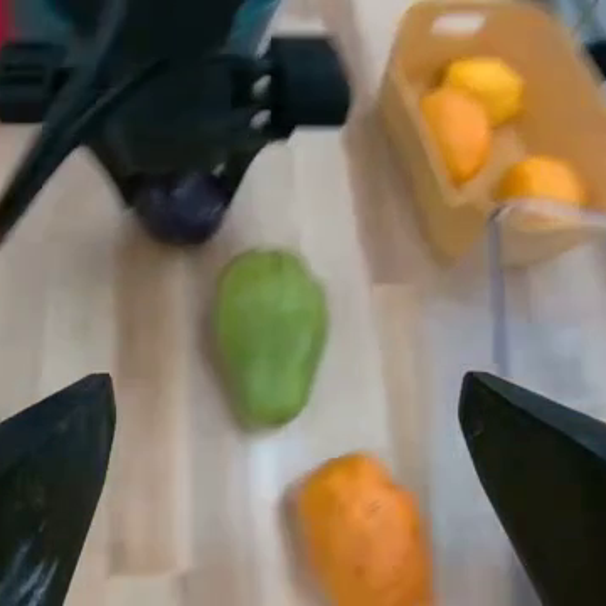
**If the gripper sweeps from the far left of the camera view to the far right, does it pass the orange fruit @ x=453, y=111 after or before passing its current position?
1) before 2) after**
2

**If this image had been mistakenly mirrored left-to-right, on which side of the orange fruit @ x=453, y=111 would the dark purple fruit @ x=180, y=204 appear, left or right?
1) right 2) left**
1

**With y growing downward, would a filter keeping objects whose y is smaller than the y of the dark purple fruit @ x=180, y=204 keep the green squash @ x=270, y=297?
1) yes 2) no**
2

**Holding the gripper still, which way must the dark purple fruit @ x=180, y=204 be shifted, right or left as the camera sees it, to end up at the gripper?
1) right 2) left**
1

